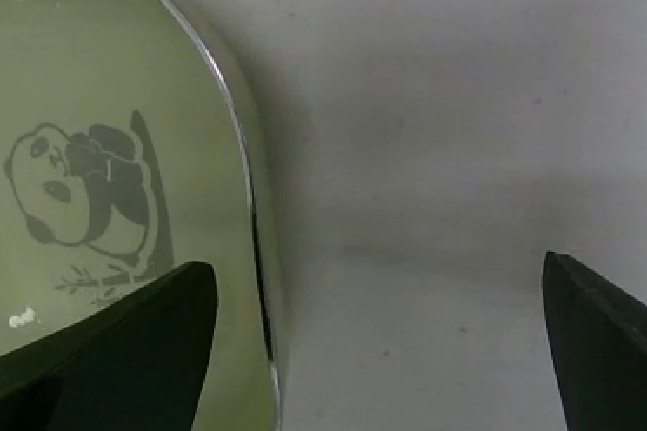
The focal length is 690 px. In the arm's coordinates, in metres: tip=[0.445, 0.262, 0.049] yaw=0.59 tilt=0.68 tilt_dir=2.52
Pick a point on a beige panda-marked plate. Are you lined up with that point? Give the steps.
Beige panda-marked plate: pixel (54, 145)
Spot straight below the gripper: (401, 247)
Offset right in the picture: about -0.095 m
Offset up in the picture: about 0.022 m
Picture right, in the arm's axes = (cos(yaw), sin(yaw)) = (cos(0.59), sin(0.59)) = (0.831, 0.556)
Picture up, in the arm's axes = (-sin(yaw), cos(yaw)) = (-0.556, 0.831)
Move = offset right * picture right + offset up * picture up = -0.095 * (0.831, 0.556) + 0.022 * (-0.556, 0.831) = (-0.091, -0.035) m
Target = tip + move = (0.445, 0.262) + (-0.091, -0.035) = (0.354, 0.227) m
Length of the move = sqrt((-0.091)^2 + (-0.035)^2) = 0.097 m
Lined up (within 0.02 m)? 0.097 >= 0.02, so no
